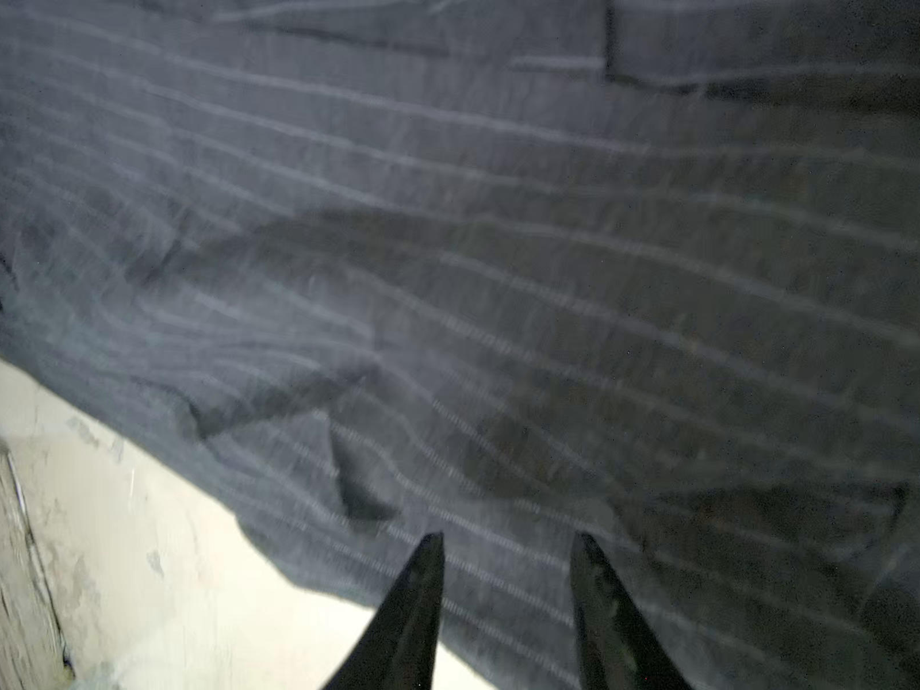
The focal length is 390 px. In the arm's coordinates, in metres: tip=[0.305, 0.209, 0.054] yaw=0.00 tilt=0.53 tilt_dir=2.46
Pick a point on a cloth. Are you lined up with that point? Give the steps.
Cloth: pixel (242, 176)
Going straight down, the gripper lands at: (535, 510)
Error right in the image ≈ -0.092 m
Error up in the image ≈ 0.095 m
Image right, in the arm's axes = (cos(yaw), sin(yaw)) = (cos(0.00), sin(0.00)) = (1.000, 0.000)
Image up, in the arm's axes = (-sin(yaw), cos(yaw)) = (0.000, 1.000)
Move = error right · image right + error up · image up = -0.092 · (1.000, 0.000) + 0.095 · (0.000, 1.000) = (-0.092, 0.095) m
Goal = tip + move = (0.305, 0.209) + (-0.092, 0.095) = (0.213, 0.304) m
Distance to move = √((-0.092)² + 0.095²) = 0.132 m
Lined up (within 0.02 m)? 0.132 ≥ 0.02, so no
